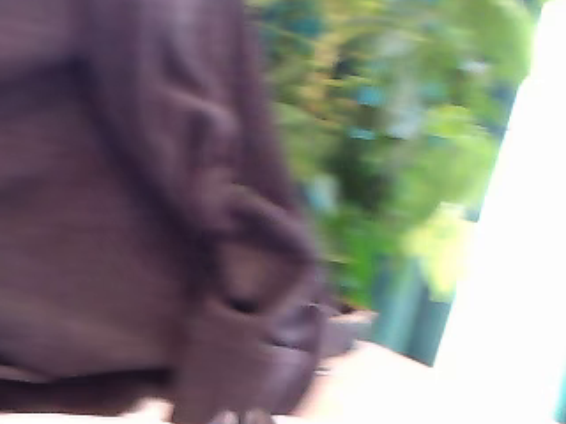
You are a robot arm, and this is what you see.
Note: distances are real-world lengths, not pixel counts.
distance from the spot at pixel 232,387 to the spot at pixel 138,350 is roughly 7.7 cm
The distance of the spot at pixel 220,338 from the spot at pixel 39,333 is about 13.3 cm.
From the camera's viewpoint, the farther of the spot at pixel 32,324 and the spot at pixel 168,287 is the spot at pixel 168,287.
